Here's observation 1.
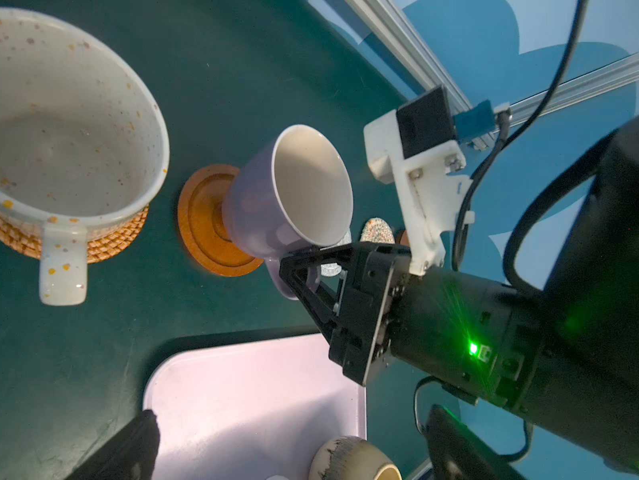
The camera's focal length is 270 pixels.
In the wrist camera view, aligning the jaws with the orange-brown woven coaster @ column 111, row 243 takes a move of 0.140 metres left and 0.004 metres up.
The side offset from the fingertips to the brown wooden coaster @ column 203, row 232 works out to 0.082 metres left.
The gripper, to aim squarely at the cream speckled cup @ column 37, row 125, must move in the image up.
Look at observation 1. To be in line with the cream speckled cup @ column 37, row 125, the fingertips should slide 0.171 metres left.
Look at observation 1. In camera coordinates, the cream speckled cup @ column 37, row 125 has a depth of 0.183 metres.
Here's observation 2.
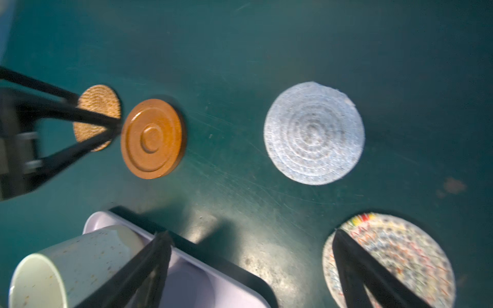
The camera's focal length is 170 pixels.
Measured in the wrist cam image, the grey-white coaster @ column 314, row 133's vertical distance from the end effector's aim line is 0.009 metres up.
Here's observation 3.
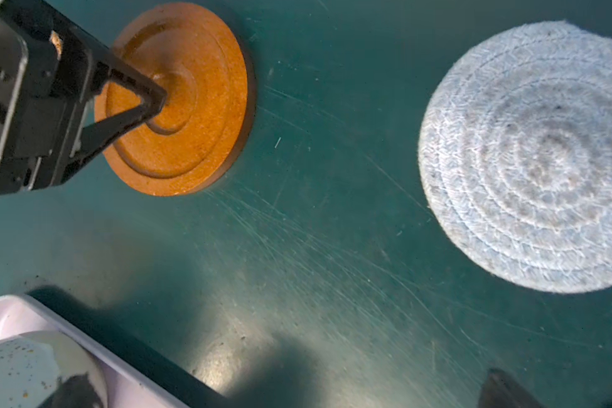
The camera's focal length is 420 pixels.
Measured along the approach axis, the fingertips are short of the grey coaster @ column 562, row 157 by 0.100 metres.
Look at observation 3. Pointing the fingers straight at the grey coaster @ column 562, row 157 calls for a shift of 0.126 metres right and 0.005 metres up.
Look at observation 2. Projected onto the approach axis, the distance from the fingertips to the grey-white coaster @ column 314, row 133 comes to 0.117 metres.
